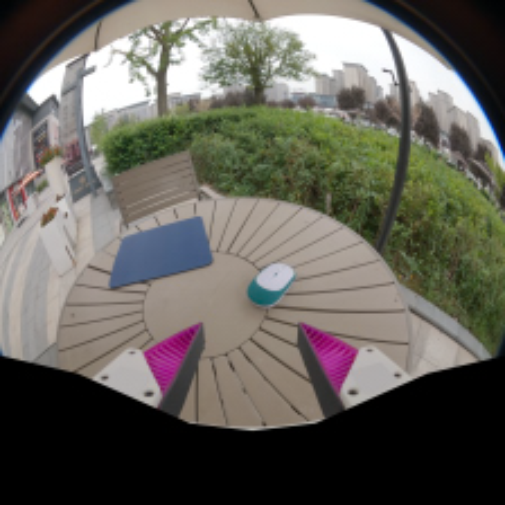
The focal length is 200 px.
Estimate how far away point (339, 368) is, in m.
0.085
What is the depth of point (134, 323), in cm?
29.5
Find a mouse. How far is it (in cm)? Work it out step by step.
Pixel: (271, 282)
Edge pixels: (259, 275), (282, 294)
Size in the image = √((282 − 259)² + (294 − 275)²) = 30 px
Actual size ≈ 5.1 cm
Depth = focal length × actual size ÷ size in the image = 200 × 5.1 ÷ 30 = 34.0 cm
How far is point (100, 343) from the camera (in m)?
0.250
